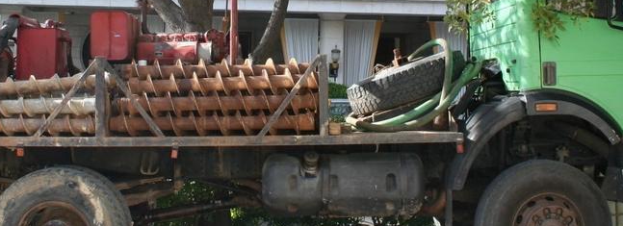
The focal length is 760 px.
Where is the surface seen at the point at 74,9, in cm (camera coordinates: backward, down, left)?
(-1858, -255, 581)

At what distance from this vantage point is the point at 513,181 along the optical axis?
19.3 ft

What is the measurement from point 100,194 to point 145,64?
107 cm

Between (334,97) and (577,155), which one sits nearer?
(577,155)

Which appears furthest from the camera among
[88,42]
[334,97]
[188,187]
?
[334,97]

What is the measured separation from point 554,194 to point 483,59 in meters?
1.39

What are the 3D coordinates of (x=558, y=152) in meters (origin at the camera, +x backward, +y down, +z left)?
(-6.36, 0.33, -2.03)

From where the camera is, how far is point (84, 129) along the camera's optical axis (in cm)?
561

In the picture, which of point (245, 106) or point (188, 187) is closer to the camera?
point (245, 106)

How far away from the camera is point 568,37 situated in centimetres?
603

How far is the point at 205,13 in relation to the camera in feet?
31.4

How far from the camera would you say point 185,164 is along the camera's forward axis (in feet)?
20.6

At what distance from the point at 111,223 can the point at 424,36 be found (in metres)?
17.3

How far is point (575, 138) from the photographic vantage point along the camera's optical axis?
634cm

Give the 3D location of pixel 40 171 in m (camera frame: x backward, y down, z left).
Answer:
(-5.78, 0.45, 2.08)

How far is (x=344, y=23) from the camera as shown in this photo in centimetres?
2023

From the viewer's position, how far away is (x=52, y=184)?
5.70m

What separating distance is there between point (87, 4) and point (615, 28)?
14.6 m

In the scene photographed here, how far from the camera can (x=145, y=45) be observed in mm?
6657

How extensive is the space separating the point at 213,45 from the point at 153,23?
37.9 ft

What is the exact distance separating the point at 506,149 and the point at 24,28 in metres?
4.20

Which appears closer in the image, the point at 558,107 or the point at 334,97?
the point at 558,107

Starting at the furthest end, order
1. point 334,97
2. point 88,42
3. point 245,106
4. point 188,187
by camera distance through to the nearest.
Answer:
point 334,97
point 188,187
point 88,42
point 245,106
